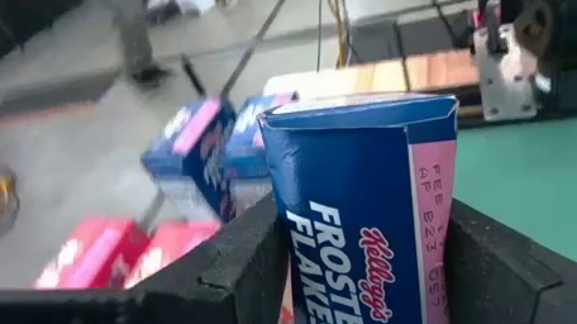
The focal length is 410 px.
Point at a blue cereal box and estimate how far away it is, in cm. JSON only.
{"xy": [359, 149], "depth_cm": 7.6}
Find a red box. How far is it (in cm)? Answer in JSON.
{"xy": [93, 262], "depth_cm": 22.5}
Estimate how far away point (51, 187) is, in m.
2.293
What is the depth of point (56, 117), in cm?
300.2
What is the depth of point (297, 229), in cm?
8.5
